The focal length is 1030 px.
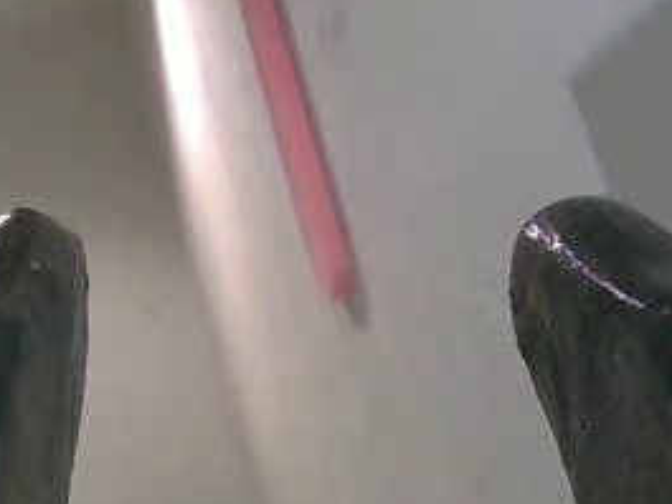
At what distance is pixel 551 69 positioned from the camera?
35.3 cm

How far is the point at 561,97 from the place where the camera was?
1.153 ft

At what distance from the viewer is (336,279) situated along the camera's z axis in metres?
0.76

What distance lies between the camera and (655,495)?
7.6cm

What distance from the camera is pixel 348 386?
0.87 m

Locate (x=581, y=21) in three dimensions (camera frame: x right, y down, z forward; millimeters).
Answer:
(75, -72, 326)

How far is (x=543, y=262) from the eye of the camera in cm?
9.7

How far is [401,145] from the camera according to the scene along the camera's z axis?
552 millimetres

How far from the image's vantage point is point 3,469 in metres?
0.07

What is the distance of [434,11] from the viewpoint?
458 millimetres
